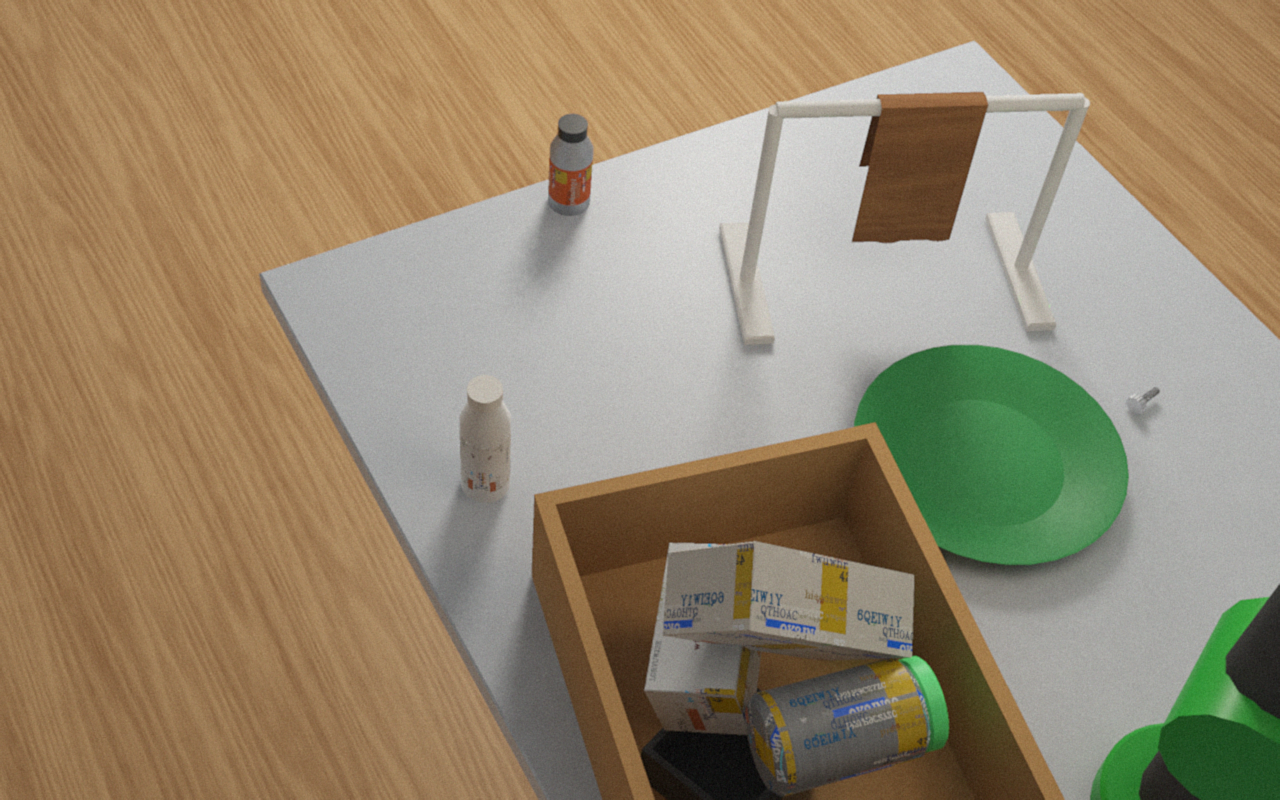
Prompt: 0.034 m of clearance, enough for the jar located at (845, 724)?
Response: No.

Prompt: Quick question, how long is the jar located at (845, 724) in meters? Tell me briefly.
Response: That's around 0.15 m.

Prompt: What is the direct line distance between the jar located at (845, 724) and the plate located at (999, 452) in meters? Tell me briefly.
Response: Looks like 0.43 m.

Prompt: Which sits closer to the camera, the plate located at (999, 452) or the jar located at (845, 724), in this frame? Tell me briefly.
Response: The closer one is the jar.

